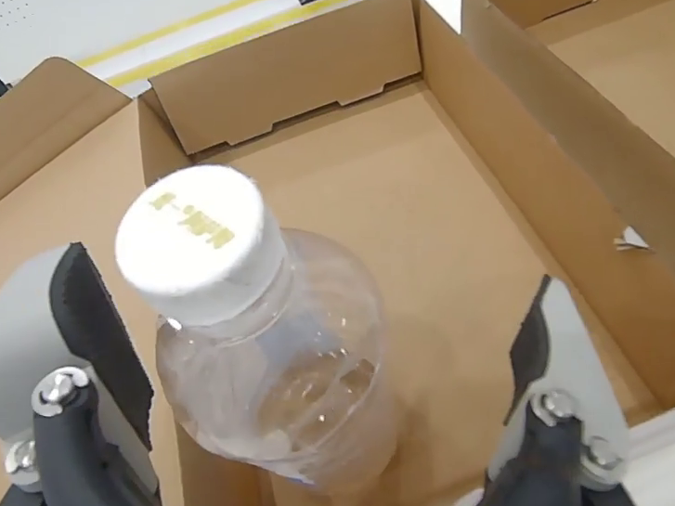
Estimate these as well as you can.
Edge to edge, how wide is the white cap? [centimetres] Just the number.
Answer:
3.2
depth of the white cap
[centimetres] Just the number.
Answer:
7.9
